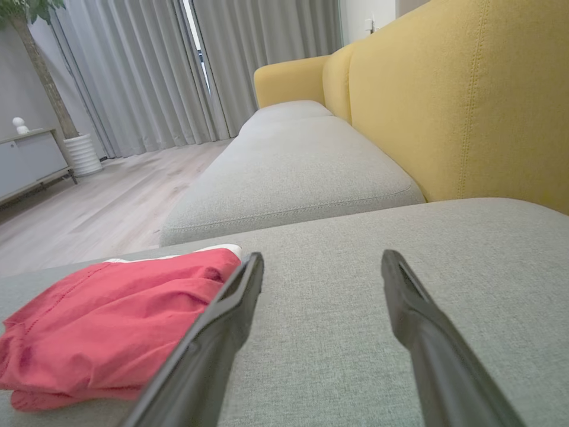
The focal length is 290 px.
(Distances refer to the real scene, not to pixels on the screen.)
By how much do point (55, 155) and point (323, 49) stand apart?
2696 millimetres

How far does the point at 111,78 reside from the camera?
341.4 cm

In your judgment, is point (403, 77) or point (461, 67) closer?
point (461, 67)

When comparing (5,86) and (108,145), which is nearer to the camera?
(5,86)

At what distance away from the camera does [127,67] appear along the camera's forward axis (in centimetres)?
337.9

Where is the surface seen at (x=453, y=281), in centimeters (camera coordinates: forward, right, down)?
(23.8, 14.8, 5.9)

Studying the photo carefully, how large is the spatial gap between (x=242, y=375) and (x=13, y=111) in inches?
136.45

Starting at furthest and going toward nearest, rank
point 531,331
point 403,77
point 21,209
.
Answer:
point 21,209 > point 403,77 > point 531,331

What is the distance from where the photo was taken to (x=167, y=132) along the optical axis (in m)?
3.620

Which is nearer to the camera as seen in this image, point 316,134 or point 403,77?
point 403,77

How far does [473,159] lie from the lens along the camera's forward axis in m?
0.482

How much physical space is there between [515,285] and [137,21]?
12.961 ft

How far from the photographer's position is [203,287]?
0.225 metres

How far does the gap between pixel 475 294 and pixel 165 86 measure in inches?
149.99

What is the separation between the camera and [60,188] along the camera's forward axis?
2774 millimetres

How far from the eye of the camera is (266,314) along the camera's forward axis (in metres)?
0.241

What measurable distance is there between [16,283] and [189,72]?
11.255 ft

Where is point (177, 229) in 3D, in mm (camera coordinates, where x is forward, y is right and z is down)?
(596, -207, 32)

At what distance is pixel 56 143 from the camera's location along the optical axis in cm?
264.5

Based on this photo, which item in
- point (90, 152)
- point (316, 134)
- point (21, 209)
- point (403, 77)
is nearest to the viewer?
point (403, 77)

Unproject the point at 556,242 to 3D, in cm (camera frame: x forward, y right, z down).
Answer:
(26.8, 28.3, 2.9)

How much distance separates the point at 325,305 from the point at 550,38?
511 mm

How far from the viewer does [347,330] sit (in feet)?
0.687
